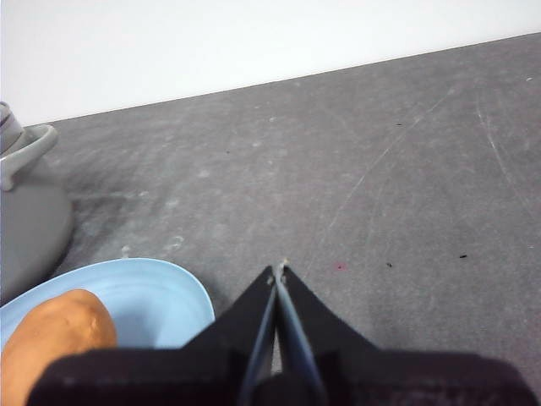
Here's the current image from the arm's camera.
Input: What's the camera depth reading for the point at 112,293?
Output: About 31.0 cm
Input: Okay, the point at 84,227 versus the point at 238,315: which one's closer to the camera?
Output: The point at 238,315
Input: Between the point at 320,164 and the point at 230,71, what's closest to the camera?
Output: The point at 320,164
